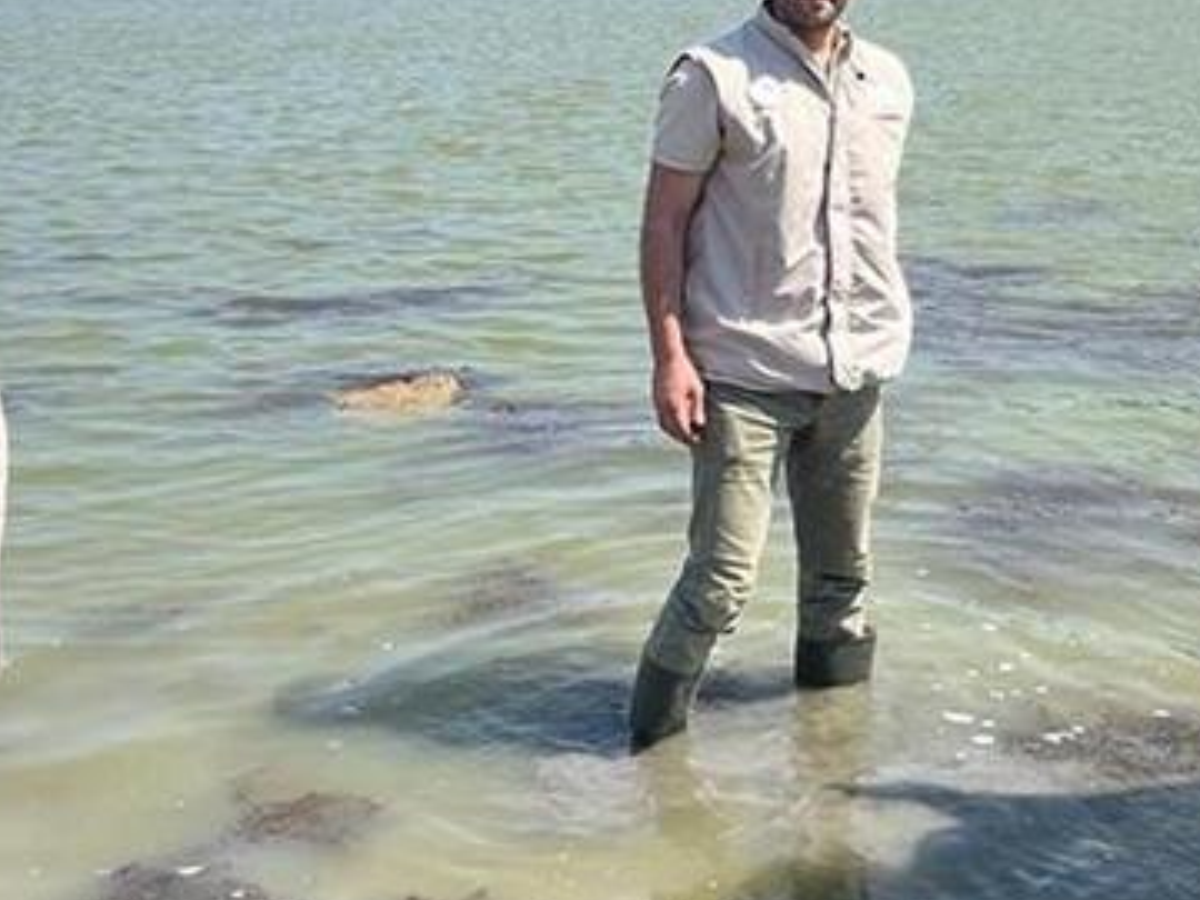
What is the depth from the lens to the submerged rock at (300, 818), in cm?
522.7
